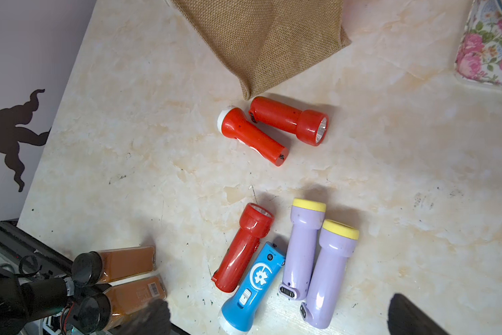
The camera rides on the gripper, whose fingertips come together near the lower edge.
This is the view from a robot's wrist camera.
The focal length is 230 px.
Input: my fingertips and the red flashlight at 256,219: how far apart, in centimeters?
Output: 21.6
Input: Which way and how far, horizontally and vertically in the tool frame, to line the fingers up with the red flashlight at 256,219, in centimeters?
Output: 3.2 left / 9.3 down
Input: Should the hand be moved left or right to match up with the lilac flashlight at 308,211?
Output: right
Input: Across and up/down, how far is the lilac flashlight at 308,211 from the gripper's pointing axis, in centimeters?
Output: 3.6 right / 7.3 down
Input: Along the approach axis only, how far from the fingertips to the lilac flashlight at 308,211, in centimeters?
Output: 18.1
